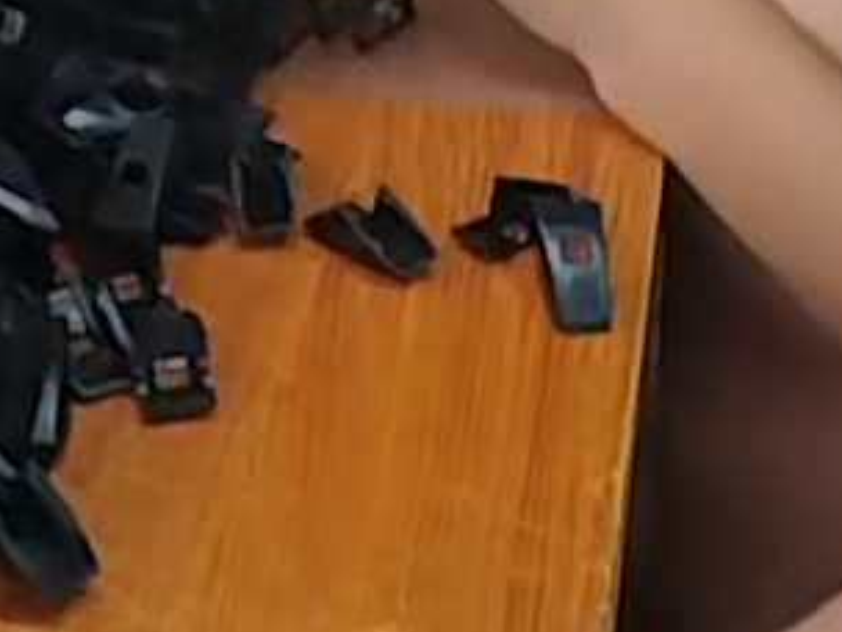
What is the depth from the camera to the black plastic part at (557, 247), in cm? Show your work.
Edge pixels: (475, 215), (607, 329)
True span parallel to the image plane ≈ 4.9 cm
Apparent span = √((607 - 475)² + (329 - 215)²) = 174 px
Focal length ≈ 1800 px
Distance from the camera = focal length × true span / apparent span = 1800 × 4.9 / 174 = 50.7 cm
